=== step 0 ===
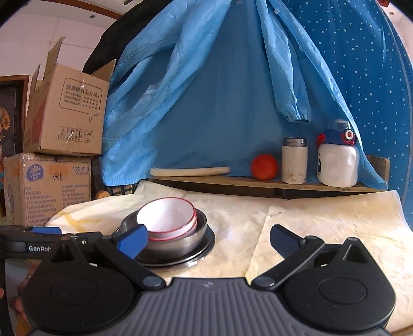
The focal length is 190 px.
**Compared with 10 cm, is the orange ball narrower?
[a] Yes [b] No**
a

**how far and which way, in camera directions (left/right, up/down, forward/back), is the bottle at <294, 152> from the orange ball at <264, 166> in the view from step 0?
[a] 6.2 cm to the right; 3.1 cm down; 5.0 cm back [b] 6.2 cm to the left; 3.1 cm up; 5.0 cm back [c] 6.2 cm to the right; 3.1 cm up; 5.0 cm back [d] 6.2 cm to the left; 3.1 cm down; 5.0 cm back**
c

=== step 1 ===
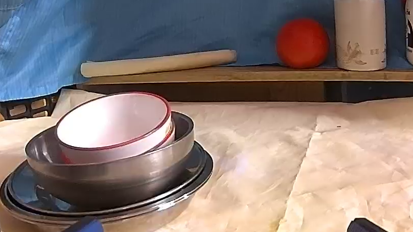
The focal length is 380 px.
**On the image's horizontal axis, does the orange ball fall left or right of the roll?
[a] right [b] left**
a

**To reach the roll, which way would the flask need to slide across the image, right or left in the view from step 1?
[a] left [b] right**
a

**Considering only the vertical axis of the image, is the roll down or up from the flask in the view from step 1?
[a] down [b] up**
a

